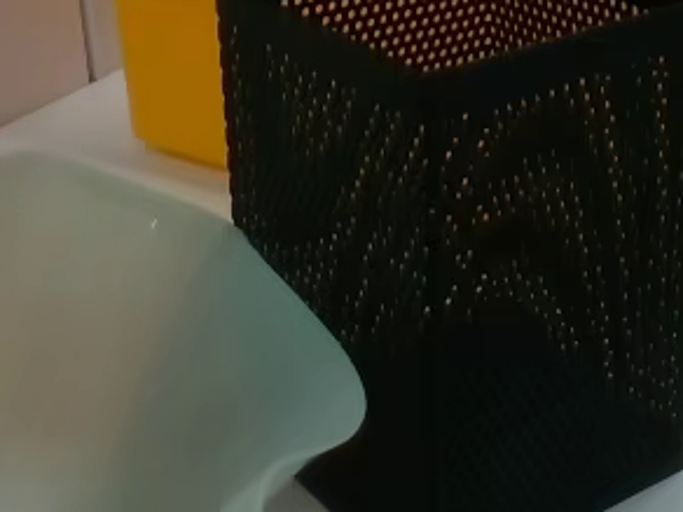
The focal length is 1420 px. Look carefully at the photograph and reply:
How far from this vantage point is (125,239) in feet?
1.027

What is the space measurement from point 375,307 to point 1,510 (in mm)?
99

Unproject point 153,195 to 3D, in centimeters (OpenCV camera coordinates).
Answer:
(-4.2, -1.4, 31.8)

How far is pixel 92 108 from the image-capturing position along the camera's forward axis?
1.685 feet

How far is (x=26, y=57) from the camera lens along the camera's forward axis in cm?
50.3

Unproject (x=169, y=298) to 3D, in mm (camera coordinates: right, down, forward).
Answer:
(-36, 9, 299)

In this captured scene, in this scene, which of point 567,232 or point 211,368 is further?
point 211,368

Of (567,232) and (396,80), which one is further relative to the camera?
(567,232)

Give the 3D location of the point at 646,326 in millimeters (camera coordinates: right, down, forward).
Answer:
(60, 14, 279)

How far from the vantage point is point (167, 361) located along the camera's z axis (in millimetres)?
294

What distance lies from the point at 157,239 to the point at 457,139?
0.100 meters

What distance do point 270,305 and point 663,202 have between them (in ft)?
0.251

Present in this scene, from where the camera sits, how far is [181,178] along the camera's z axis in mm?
456

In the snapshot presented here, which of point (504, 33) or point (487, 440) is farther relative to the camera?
point (504, 33)

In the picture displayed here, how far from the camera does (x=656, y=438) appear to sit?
0.295m

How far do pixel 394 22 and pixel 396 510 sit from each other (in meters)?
0.102

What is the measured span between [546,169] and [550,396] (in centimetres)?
5.0

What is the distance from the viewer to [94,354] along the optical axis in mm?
307

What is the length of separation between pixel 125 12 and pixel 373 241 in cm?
21.9

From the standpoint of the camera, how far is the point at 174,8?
0.429m

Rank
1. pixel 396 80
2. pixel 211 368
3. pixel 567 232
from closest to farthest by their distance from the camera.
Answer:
pixel 396 80
pixel 567 232
pixel 211 368

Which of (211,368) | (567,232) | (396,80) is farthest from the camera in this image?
(211,368)

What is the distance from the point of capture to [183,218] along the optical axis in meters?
0.309
